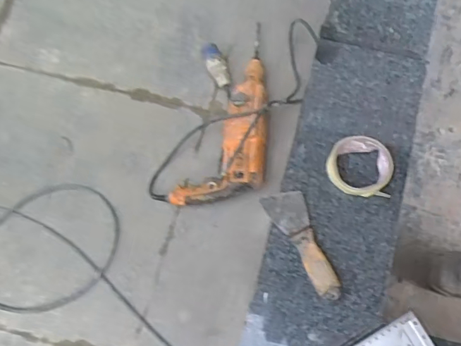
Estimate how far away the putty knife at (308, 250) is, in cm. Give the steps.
Opposite edges: (279, 192), (334, 300)
Actual size parallel to the image plane ≈ 16.8 cm
Size in pixels = sqrt((334 - 279)^2 + (300 - 192)^2) = 121 px
Focal length ≈ 490 px
Distance = focal length * actual size / size in pixels = 490 * 16.8 / 121 = 68.0 cm
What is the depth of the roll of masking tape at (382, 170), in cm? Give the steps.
Opposite edges: (325, 166), (394, 166)
Actual size parallel to the image plane ≈ 9.9 cm
Size in pixels = 394 - 325 = 69 px
Distance = focal length * actual size / size in pixels = 490 * 9.9 / 69 = 70.3 cm
